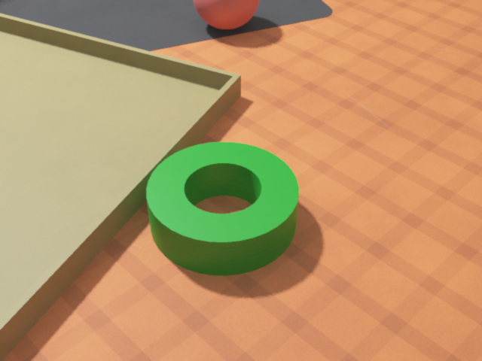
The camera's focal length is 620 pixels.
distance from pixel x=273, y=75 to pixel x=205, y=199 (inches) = 4.5
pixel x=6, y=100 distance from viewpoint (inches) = 13.1
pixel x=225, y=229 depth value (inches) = 9.4
